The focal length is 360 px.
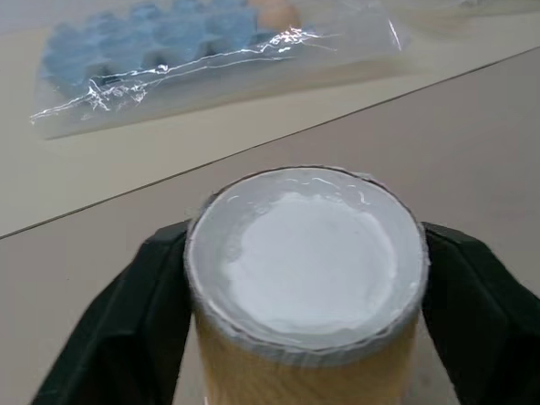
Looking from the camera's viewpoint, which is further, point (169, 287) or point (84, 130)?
point (84, 130)

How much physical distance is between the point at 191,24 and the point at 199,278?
1.055ft

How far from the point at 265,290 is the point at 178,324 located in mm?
20

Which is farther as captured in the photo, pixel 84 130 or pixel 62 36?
pixel 62 36

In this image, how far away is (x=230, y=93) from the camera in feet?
0.930

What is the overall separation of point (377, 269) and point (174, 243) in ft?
0.145

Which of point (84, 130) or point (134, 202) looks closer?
point (134, 202)

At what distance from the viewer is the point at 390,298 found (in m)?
0.069

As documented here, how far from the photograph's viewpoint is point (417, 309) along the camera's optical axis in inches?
2.75

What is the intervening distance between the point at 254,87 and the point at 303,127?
2.38 inches

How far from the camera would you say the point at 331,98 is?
0.923ft

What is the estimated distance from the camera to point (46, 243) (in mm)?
191

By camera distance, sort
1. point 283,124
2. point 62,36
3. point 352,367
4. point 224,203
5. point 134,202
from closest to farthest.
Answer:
point 352,367, point 224,203, point 134,202, point 283,124, point 62,36

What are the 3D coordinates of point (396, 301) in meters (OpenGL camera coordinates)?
(0.024, -0.019, -0.068)

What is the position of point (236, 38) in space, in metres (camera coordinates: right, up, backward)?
(-0.028, 0.135, -0.299)

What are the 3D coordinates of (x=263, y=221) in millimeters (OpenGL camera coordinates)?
(-2, -4, -83)

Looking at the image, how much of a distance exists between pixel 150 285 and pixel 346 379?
41 mm

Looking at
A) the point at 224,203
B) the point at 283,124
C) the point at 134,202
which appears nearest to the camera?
the point at 224,203

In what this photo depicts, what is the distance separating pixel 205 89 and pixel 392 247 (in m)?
0.241

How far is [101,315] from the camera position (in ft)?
0.204

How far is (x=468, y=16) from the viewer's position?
1.277ft

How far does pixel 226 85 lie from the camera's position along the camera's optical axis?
0.937ft

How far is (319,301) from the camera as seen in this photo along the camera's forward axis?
70 mm
